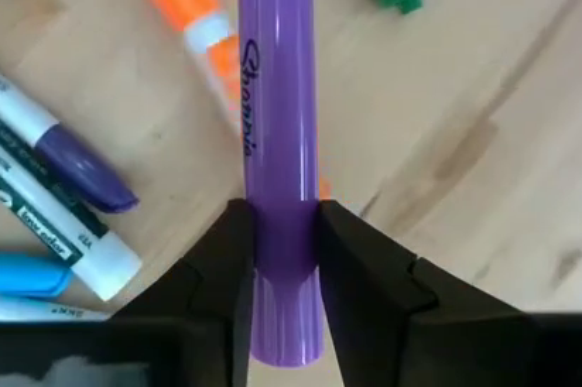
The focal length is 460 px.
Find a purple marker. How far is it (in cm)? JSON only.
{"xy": [281, 14], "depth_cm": 9.6}
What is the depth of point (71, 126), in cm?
16.1
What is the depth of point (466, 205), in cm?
18.3
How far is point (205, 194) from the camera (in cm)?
16.8
